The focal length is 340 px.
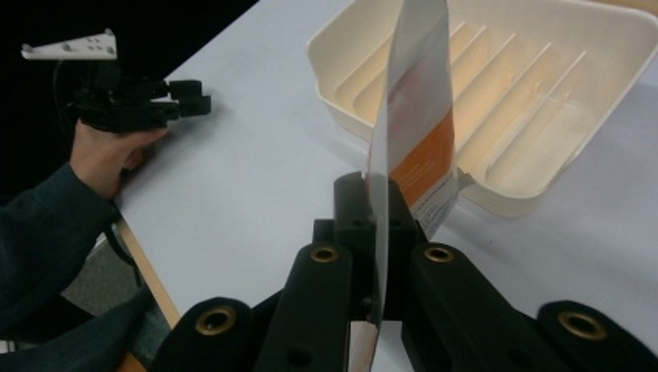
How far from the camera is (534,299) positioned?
0.23 metres

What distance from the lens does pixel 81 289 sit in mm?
1249

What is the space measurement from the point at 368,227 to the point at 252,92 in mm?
411

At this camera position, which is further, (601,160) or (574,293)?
(601,160)

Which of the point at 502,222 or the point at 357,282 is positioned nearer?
the point at 357,282

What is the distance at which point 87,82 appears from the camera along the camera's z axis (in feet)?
1.17

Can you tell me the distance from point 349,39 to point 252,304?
0.27 metres

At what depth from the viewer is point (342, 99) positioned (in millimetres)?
319

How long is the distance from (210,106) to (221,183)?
0.358 feet

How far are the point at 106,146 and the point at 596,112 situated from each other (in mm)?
485

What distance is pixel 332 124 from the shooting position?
379 millimetres

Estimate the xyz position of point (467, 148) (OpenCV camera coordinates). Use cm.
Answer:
(11.1, -3.0, 26.9)

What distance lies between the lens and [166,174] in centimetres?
42.2

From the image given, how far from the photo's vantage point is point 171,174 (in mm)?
419

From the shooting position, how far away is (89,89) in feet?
1.17

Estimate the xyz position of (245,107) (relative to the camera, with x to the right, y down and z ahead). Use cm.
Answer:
(-10.8, -10.2, 44.1)

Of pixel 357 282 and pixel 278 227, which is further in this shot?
pixel 278 227

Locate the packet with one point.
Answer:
(412, 132)
